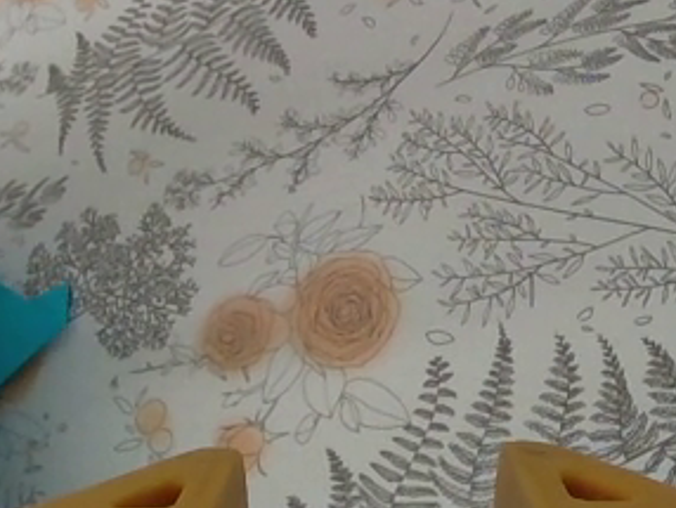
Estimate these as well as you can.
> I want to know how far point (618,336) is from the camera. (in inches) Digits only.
10.8
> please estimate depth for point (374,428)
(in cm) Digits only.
30.0
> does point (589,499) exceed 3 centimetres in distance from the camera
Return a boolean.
True
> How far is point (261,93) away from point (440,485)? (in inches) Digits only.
6.5
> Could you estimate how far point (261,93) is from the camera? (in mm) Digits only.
362
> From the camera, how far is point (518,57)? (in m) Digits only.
0.317
